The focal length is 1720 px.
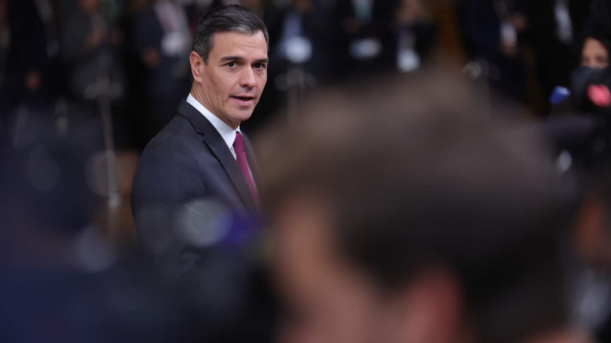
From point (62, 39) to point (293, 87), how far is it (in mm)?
2025

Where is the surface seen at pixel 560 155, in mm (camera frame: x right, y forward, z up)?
(670, 4516, 43)

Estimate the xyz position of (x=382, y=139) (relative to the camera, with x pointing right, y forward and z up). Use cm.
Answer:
(7, 162, 3)

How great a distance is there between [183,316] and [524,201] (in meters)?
0.36

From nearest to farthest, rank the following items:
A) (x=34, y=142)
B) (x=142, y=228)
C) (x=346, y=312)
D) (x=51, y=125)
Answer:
(x=346, y=312), (x=142, y=228), (x=34, y=142), (x=51, y=125)

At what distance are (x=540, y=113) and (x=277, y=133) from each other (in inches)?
498

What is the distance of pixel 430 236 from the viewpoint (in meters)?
1.60

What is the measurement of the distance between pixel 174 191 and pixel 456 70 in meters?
1.67

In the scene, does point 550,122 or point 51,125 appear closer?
point 550,122

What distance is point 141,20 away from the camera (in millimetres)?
14758

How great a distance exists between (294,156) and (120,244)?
22 cm

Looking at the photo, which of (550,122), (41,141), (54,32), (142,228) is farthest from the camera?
(54,32)

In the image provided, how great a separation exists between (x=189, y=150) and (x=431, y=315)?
315 centimetres

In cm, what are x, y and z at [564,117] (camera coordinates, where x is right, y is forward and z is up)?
(79, 526, 16)

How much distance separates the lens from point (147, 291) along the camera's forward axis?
67.4 inches

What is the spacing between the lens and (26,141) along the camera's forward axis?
306 cm

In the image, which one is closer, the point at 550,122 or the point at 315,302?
the point at 315,302

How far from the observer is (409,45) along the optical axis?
14.9 m

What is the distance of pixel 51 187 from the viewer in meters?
2.02

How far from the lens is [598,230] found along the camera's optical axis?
7.70 feet

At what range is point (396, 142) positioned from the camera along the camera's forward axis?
5.31ft

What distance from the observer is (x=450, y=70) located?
2.17 meters
